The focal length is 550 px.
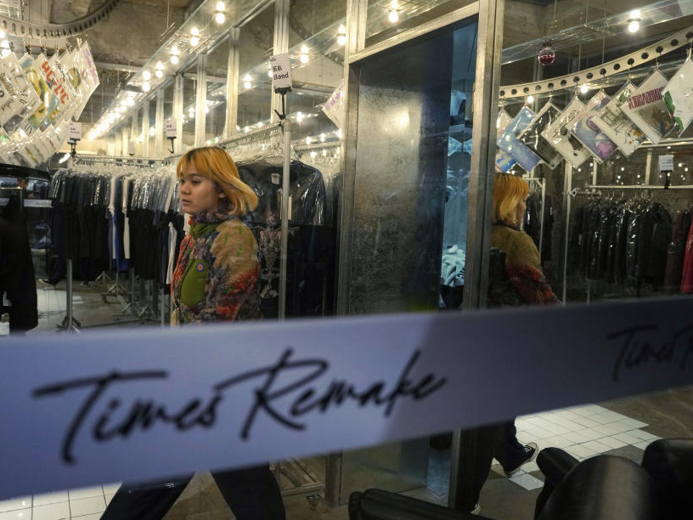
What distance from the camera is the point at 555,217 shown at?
2.39 m

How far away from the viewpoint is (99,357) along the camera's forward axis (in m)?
0.36

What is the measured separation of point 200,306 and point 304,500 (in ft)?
4.22

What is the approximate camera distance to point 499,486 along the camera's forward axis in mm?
2338

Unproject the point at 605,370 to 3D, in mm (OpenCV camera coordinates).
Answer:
(269, 115, 589)

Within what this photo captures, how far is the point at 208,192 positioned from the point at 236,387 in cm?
201

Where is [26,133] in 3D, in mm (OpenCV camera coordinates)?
(-3434, -1354, 5811)

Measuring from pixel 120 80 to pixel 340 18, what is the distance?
5.18 meters

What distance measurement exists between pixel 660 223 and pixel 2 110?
4.89 metres

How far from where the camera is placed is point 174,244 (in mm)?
4026

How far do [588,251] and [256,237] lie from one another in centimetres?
152

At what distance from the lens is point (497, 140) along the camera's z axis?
7.47ft

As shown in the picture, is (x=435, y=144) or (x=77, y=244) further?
(x=77, y=244)

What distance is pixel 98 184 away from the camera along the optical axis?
530 cm

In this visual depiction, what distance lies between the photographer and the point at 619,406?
178 centimetres

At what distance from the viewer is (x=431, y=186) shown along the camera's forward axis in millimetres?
2844

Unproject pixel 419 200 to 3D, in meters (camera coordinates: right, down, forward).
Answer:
(0.37, -0.31, 2.84)

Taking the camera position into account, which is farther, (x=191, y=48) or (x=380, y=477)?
(x=191, y=48)

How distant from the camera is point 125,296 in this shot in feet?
27.8

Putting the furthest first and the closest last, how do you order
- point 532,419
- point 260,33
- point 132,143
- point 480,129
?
point 132,143, point 260,33, point 480,129, point 532,419

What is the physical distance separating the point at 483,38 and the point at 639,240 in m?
1.00

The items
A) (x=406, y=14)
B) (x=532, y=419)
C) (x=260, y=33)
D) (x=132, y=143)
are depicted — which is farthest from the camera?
(x=132, y=143)

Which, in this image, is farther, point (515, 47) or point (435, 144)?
point (435, 144)
